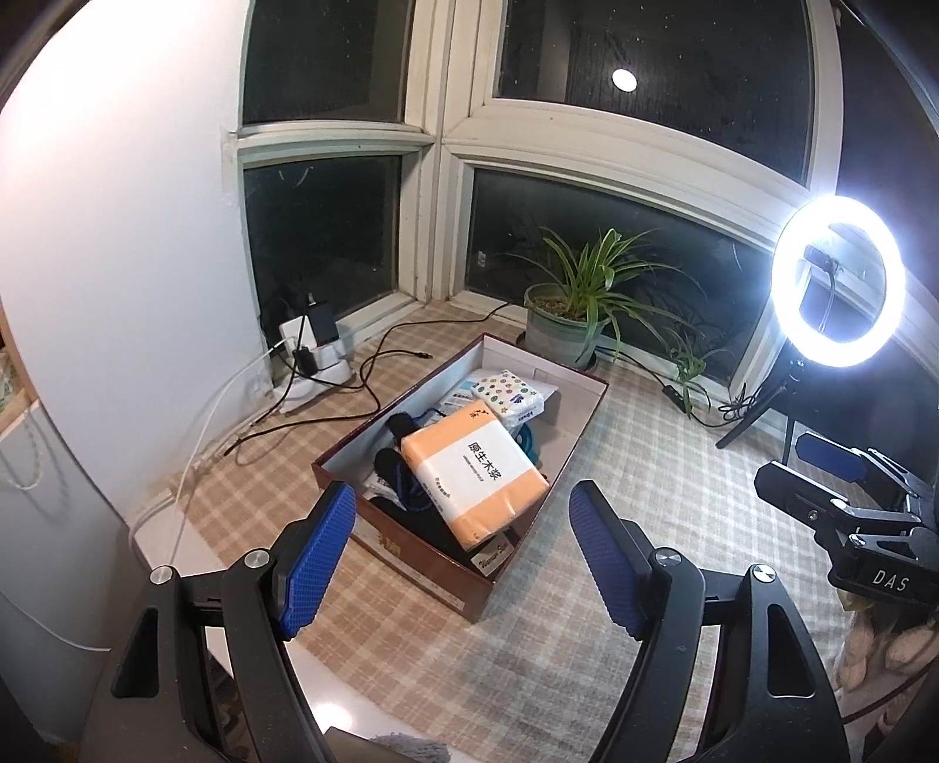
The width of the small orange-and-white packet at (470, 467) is 8.9 cm.
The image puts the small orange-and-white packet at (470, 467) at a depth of 29.6 cm.
